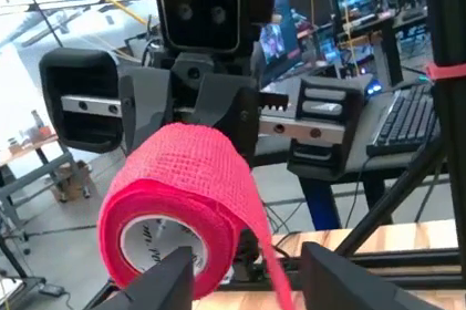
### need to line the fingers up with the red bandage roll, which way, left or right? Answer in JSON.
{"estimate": "left"}

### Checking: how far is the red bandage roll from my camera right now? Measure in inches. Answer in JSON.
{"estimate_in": 4.3}

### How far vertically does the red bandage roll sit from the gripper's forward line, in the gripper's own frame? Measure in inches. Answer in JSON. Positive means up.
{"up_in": 0.7}

